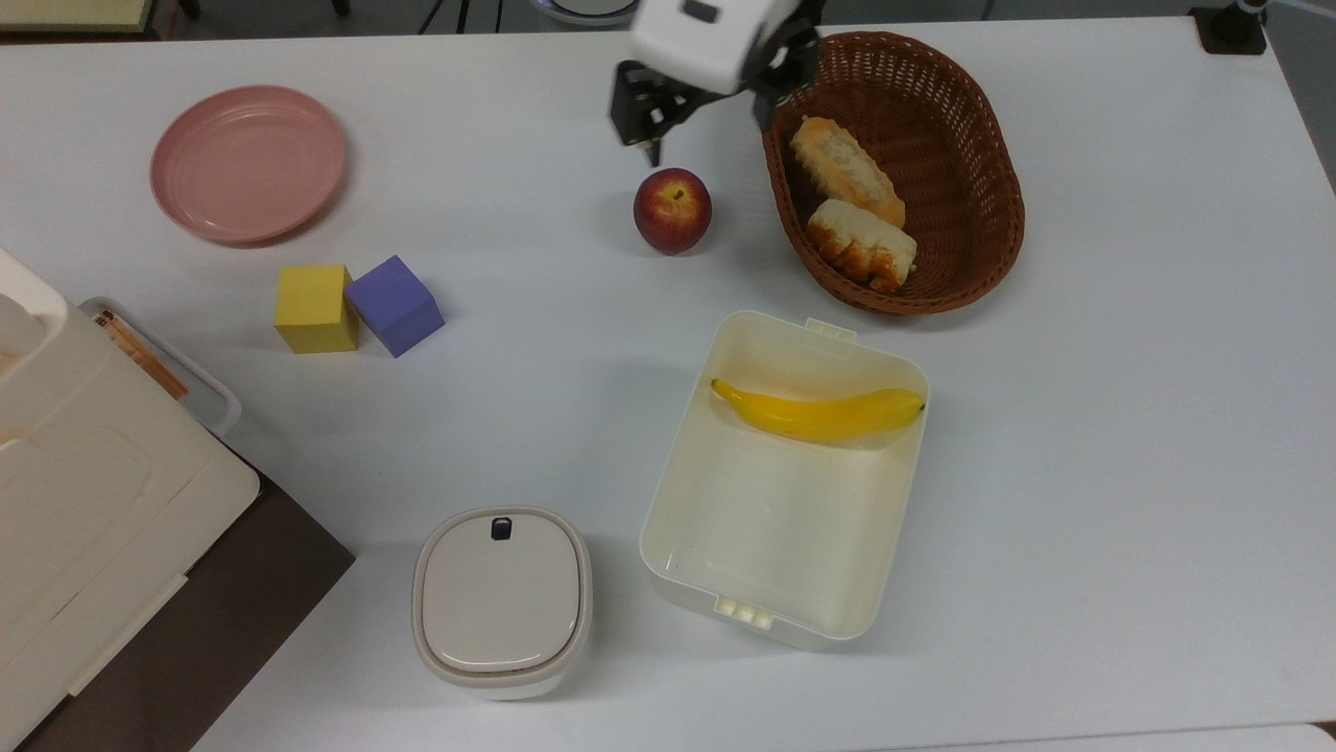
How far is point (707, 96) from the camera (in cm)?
63.0
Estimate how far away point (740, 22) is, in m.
0.507
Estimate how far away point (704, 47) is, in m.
0.506
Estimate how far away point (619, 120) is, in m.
0.655
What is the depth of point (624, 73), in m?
0.613
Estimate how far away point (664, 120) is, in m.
0.651
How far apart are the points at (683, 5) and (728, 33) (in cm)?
3.0
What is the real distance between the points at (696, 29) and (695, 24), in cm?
0.3
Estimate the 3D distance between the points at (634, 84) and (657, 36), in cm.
10.1
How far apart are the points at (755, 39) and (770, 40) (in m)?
0.053
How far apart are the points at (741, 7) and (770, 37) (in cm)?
6.6
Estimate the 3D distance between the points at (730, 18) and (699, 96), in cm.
12.1
